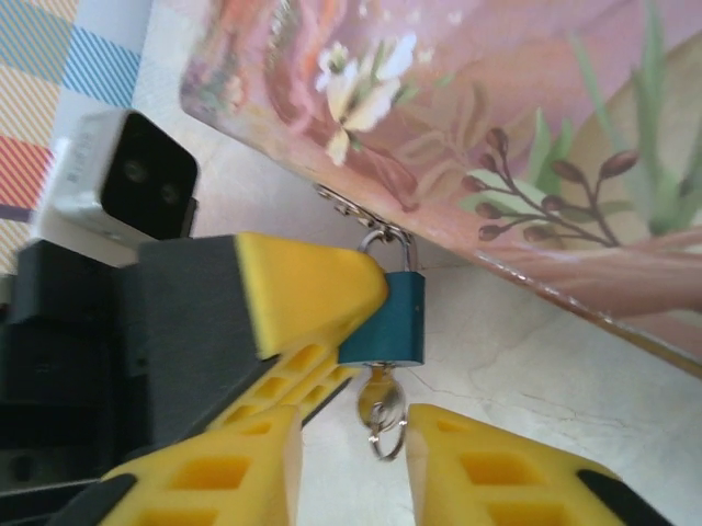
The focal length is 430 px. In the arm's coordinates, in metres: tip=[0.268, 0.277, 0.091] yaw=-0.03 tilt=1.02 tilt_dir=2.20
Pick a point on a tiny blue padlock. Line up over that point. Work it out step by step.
Tiny blue padlock: at (391, 339)
Going straight down, the gripper lands at: (520, 410)
Gap right in the image ~ -0.005 m
Gap up in the image ~ 0.020 m
Image right, in the arm's axes = (cos(yaw), sin(yaw)) = (cos(-0.03), sin(-0.03)) = (1.000, -0.030)
Image up, in the arm's axes = (-sin(yaw), cos(yaw)) = (0.030, 1.000)
Move = gap right * image right + gap up * image up = -0.005 * (1.000, -0.030) + 0.020 * (0.030, 1.000) = (-0.004, 0.020) m
New position = tip + move = (0.268, 0.277) + (-0.004, 0.020) = (0.264, 0.297) m
Distance to move = sqrt((-0.004)**2 + 0.020**2) = 0.02040 m
Lined up before moving (within 0.02 m)? 0.02040 >= 0.02, so no
